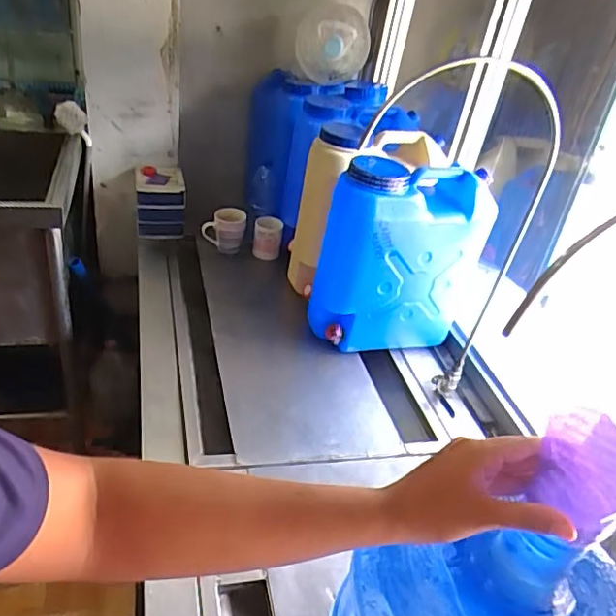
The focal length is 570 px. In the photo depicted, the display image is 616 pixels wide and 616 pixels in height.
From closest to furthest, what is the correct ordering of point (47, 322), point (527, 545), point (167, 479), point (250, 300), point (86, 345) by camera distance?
point (167, 479)
point (527, 545)
point (47, 322)
point (250, 300)
point (86, 345)

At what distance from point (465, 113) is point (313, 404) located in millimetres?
725

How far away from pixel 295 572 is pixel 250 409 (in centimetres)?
37.9

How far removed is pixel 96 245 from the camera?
166.8 cm

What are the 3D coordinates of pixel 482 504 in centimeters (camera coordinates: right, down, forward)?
(12.7, 14.5, 42.1)

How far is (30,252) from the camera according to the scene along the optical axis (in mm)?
1208

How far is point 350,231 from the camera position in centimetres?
114.5

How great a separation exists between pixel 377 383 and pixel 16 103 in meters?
1.247

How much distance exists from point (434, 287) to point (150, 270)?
81.5cm

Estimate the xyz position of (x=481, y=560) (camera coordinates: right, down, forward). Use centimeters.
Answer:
(14.8, 21.7, 49.1)

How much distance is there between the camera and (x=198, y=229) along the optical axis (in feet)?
4.940

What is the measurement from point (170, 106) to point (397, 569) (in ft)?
4.490

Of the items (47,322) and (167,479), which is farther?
(47,322)

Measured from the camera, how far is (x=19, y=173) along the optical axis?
4.865 ft

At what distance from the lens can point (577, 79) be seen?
1566 mm

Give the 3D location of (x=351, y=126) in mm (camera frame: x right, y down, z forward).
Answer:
(102, -435, 1399)

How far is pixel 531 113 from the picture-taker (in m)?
1.455

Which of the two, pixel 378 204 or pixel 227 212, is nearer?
pixel 378 204

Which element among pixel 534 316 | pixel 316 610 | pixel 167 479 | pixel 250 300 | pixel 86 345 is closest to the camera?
pixel 167 479

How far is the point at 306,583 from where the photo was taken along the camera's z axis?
822mm

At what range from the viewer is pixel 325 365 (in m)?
1.258

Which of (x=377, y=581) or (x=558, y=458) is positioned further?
(x=377, y=581)

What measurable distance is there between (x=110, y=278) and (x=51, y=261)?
1.482 ft
